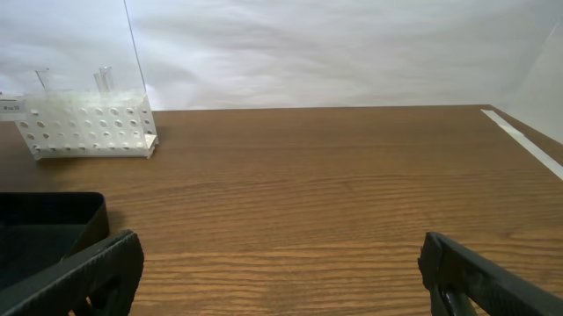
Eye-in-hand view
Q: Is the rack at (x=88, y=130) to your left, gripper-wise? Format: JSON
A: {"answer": true}
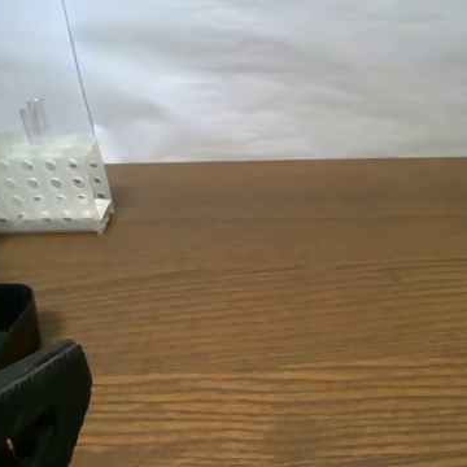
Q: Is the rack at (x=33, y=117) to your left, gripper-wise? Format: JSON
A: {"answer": true}
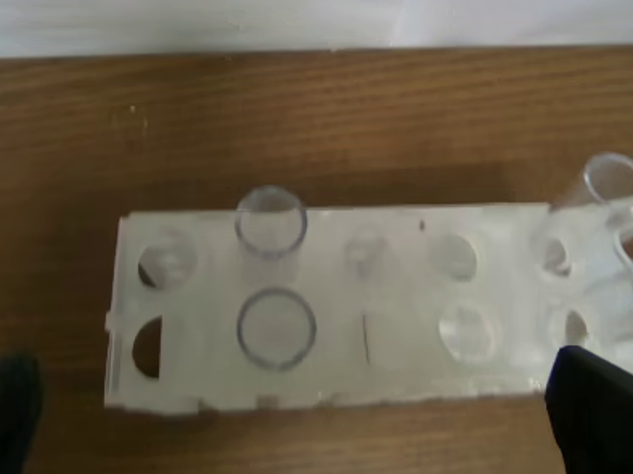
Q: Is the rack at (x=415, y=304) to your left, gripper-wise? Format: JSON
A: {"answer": false}
